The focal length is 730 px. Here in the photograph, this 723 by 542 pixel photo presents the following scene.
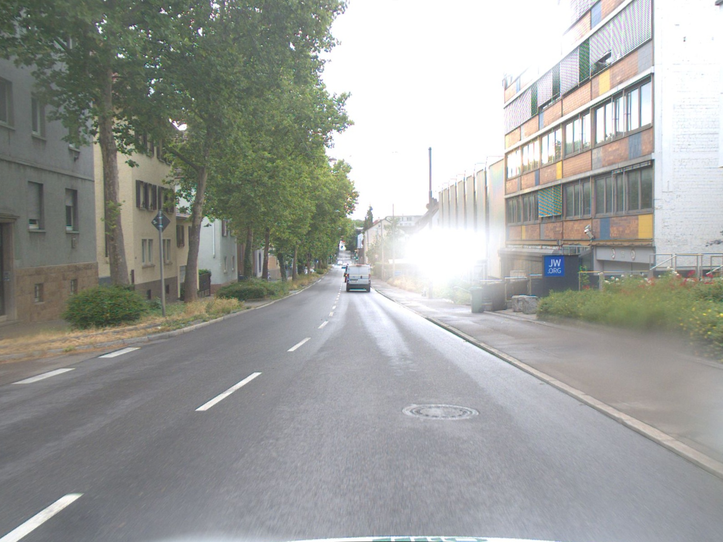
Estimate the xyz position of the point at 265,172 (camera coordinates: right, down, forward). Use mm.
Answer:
(-4847, -4782, 37195)

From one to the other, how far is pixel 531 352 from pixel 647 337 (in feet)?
8.74

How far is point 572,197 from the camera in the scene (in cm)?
4103

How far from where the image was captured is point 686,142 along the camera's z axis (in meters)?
28.7

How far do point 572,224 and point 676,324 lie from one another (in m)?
28.3

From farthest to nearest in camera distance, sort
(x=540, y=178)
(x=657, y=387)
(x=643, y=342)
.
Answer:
(x=540, y=178) → (x=643, y=342) → (x=657, y=387)

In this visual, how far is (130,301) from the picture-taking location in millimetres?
18093

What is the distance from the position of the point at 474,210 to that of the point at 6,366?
60.4 m

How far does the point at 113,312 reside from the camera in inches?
697

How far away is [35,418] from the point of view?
7.93 metres

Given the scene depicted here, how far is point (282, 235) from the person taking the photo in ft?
183

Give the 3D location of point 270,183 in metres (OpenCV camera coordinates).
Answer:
(-4.41, -4.08, 35.84)

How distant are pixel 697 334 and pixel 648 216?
1940 centimetres

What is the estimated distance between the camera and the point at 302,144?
46313 millimetres

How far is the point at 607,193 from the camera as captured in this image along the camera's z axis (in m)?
36.1

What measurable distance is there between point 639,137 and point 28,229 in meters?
23.8

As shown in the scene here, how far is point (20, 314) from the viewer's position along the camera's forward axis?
2441 cm

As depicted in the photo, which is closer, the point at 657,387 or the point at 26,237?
the point at 657,387

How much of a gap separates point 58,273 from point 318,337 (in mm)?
14817

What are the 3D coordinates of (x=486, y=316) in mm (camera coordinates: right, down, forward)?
(4131, 1423, 23967)

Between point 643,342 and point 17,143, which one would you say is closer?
point 643,342

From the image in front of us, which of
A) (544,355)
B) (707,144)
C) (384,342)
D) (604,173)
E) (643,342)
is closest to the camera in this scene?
(544,355)

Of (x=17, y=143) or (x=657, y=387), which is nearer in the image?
(x=657, y=387)
